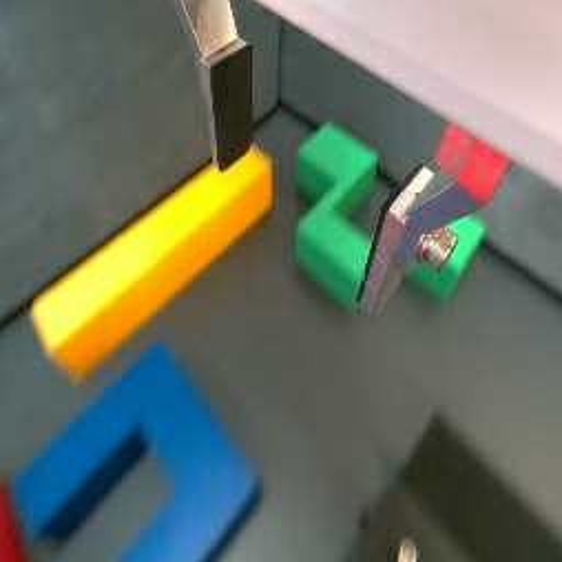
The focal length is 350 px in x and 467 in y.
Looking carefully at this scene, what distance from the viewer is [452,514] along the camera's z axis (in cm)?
19.2

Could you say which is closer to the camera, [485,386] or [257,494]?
[257,494]

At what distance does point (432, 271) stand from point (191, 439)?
0.199 meters

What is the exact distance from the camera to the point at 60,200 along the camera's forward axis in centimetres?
29.0

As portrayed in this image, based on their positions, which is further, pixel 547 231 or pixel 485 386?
pixel 547 231

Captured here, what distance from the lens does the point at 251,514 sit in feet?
0.679

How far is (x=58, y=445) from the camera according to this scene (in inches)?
7.85

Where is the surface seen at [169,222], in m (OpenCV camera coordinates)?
(-0.089, -0.035, 0.274)

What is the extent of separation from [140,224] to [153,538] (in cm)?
17.2

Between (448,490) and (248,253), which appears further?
(248,253)

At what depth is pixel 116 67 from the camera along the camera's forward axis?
31.0cm

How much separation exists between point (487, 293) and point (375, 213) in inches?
4.15

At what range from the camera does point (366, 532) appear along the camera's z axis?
0.656ft

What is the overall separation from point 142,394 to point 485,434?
221 millimetres

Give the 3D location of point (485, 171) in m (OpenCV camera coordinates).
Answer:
(0.052, -0.021, 0.088)

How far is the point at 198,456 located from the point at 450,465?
141 millimetres

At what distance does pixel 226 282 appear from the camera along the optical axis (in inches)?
11.44

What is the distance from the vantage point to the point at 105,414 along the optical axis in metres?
0.208

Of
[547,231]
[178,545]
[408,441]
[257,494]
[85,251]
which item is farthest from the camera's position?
[85,251]

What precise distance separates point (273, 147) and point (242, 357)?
193mm

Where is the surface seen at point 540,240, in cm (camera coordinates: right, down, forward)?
(20.6, -2.4, 27.6)

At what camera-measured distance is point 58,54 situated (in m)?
0.287

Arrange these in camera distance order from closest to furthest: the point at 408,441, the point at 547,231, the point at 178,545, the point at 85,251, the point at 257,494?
1. the point at 178,545
2. the point at 257,494
3. the point at 408,441
4. the point at 547,231
5. the point at 85,251
